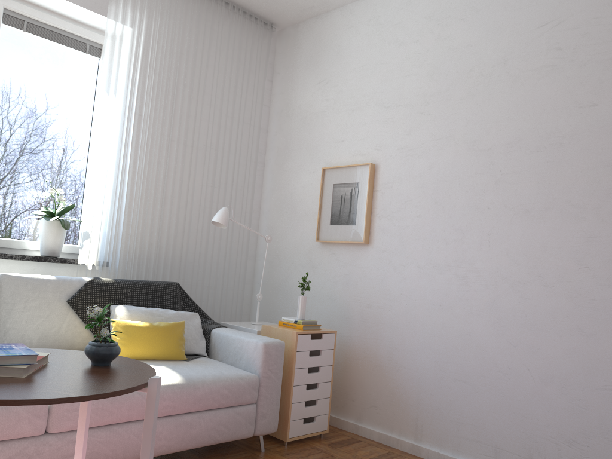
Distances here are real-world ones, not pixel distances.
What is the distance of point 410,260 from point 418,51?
131cm

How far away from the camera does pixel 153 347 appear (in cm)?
267

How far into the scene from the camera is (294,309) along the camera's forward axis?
3.83 meters

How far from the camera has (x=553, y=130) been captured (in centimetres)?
268

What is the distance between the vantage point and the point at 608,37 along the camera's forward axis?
8.36 feet

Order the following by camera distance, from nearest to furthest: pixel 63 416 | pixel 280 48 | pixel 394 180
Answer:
1. pixel 63 416
2. pixel 394 180
3. pixel 280 48

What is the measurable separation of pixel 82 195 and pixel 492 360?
270 cm

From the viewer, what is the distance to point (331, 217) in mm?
3620

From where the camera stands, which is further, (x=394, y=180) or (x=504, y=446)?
(x=394, y=180)

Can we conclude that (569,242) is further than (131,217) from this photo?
No

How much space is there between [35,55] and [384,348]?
279cm

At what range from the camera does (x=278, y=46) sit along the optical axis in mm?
4276

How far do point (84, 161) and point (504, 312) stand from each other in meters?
2.73

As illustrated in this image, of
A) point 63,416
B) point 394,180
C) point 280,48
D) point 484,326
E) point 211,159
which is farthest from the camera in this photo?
point 280,48

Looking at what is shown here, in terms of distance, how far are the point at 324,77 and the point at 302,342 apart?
1965mm

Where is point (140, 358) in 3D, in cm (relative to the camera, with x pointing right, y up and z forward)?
(-82, -60, 264)

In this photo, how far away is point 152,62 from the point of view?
3434mm

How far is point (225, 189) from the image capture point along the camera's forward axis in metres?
3.87

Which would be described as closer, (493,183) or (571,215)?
(571,215)

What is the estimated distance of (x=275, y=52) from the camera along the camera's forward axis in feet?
14.1

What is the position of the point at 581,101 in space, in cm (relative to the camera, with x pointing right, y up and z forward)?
(135, 67, 260)

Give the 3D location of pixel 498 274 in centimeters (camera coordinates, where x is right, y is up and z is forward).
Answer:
(102, -19, 280)

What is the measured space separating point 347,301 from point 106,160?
1765 mm
